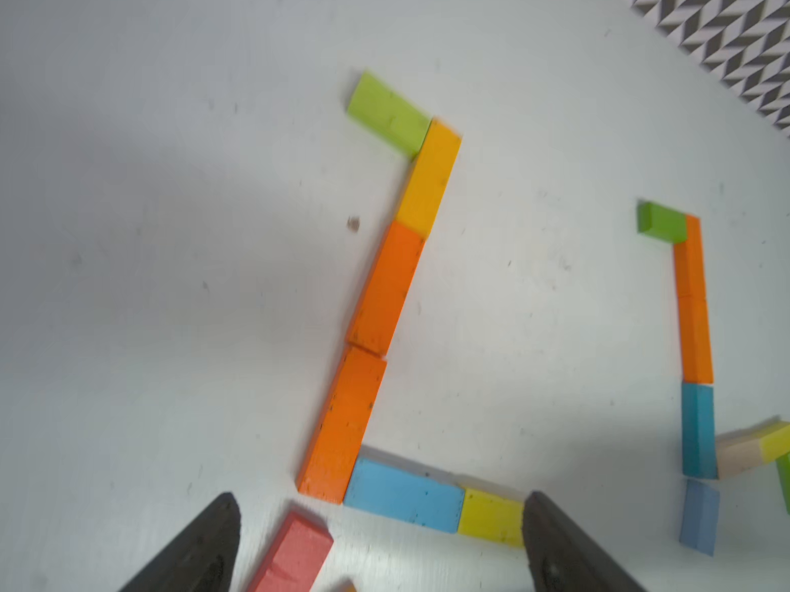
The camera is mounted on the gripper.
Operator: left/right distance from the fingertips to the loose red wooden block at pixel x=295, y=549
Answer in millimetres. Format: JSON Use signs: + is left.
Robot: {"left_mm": 42}
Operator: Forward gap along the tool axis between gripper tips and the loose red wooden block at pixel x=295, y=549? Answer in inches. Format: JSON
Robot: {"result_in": 2.2}
